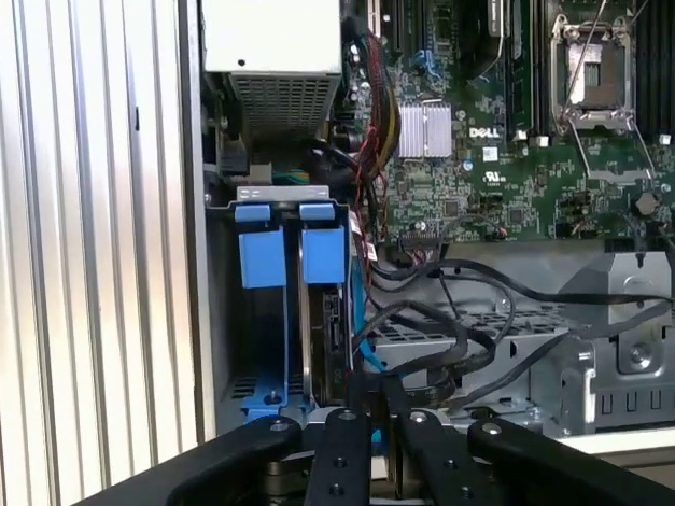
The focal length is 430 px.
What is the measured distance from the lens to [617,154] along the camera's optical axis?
0.380 meters

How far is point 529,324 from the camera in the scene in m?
0.306

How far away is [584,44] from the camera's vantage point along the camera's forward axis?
370mm

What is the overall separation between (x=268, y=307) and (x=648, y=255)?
0.280 m

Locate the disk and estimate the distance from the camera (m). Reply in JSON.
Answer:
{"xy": [322, 319], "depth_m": 0.215}

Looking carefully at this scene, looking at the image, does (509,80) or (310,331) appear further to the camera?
(509,80)

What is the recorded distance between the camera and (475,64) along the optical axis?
12.25 inches

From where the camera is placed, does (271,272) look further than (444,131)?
No

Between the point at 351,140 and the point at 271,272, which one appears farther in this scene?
the point at 351,140

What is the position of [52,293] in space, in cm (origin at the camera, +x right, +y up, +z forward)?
(-22.3, -3.2, 33.0)

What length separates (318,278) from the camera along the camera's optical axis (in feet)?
0.682

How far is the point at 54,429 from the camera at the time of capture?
0.332 meters

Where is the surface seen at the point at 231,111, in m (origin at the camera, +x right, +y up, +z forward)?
(-0.056, 0.075, 0.227)

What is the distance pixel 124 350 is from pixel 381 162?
25.0cm

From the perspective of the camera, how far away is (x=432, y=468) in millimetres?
85

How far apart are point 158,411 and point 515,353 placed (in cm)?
27.9

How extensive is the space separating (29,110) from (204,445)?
34.6cm

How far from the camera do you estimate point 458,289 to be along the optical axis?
14.75 inches
